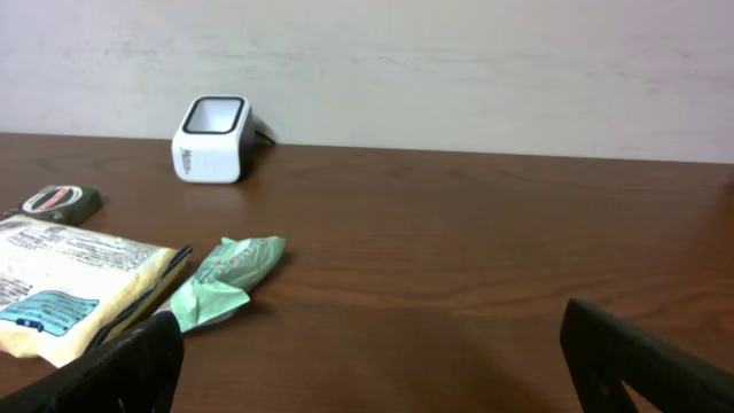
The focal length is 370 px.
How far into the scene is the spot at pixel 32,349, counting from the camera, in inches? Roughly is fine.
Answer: 10
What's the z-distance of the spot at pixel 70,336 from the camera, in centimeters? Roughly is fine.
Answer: 25
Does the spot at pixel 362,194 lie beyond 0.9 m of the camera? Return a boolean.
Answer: false
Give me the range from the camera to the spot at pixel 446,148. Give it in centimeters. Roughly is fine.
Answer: 59
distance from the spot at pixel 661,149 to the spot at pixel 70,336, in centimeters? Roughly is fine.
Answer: 74
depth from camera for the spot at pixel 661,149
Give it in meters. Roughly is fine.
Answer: 0.56
